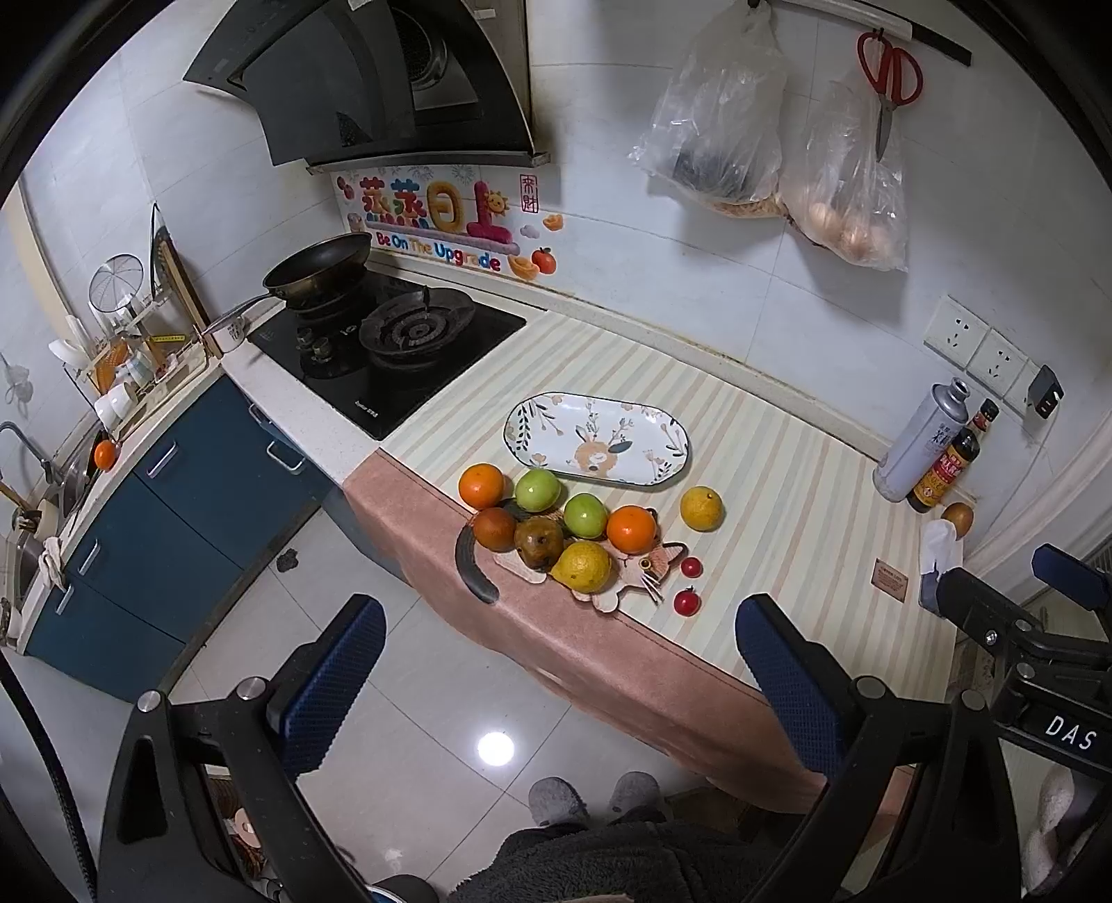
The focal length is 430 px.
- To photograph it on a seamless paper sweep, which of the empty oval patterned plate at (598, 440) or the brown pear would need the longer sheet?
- The empty oval patterned plate
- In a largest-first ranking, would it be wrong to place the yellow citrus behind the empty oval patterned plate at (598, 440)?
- No
